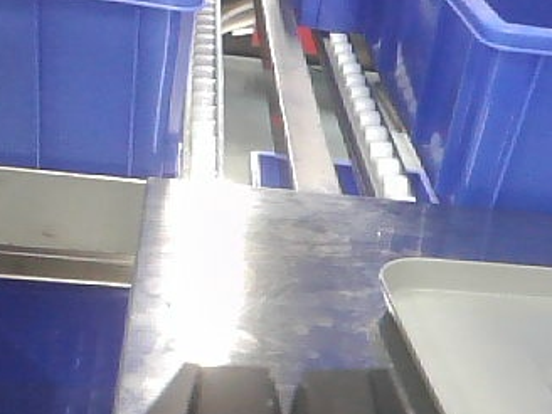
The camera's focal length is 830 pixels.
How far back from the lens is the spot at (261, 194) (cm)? 57.9 cm
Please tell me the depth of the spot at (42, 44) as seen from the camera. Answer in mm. 546 mm
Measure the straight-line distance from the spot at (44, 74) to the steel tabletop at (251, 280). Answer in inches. 8.3 in
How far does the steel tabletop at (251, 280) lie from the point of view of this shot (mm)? 464 mm
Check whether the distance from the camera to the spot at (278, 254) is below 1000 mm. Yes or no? yes
